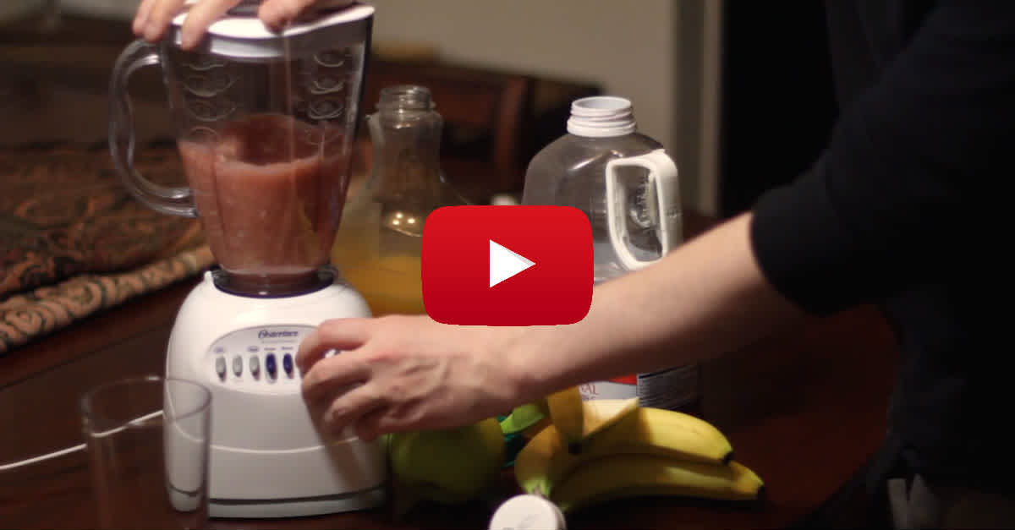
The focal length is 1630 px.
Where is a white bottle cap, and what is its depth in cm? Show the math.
Location: (528, 515)
Opposite edges: (493, 514), (563, 515)
Span in the image = √((563 − 493)² + (515 − 514)²) = 70 px
Actual span ≈ 4.7 cm
Distance = focal length × actual span / span in the image = 1630 × 4.7 / 70 = 109.4 cm
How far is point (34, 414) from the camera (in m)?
1.304
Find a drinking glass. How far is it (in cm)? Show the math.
Location: (148, 450)
Opposite edges: (140, 378), (158, 526)
Span in the image = √((158 − 140)² + (526 − 378)²) = 149 px
Actual span ≈ 9.7 cm
Distance = focal length × actual span / span in the image = 1630 × 9.7 / 149 = 106.1 cm
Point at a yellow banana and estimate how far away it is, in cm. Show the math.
Location: (620, 440)
Opposite edges: (514, 463), (717, 430)
Span in the image = √((717 − 514)² + (463 − 430)²) = 206 px
Actual span ≈ 14.8 cm
Distance = focal length × actual span / span in the image = 1630 × 14.8 / 206 = 117.1 cm
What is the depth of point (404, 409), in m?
1.124
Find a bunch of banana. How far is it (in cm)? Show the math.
Location: (630, 457)
Opposite edges: (521, 450), (760, 479)
Span in the image = √((760 − 521)² + (479 − 450)²) = 241 px
Actual span ≈ 17.4 cm
Distance = focal length × actual span / span in the image = 1630 × 17.4 / 241 = 117.7 cm
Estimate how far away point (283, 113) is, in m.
1.204
